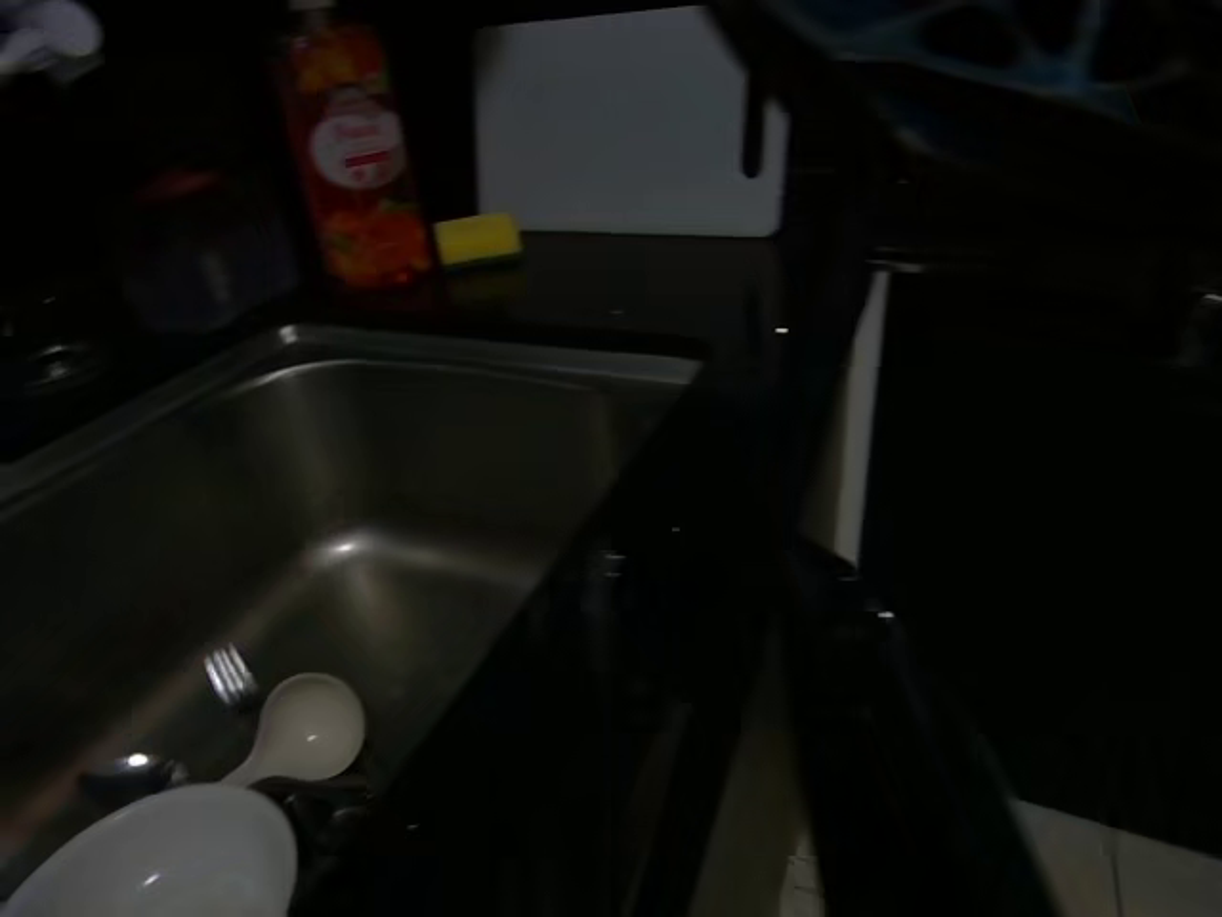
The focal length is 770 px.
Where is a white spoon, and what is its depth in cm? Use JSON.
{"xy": [306, 723], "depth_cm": 50.8}
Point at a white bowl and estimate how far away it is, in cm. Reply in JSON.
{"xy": [153, 860], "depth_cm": 43.9}
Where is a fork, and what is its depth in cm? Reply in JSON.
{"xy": [231, 673], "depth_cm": 55.3}
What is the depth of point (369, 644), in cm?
59.6
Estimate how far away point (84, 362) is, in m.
0.537
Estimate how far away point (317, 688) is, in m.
0.508
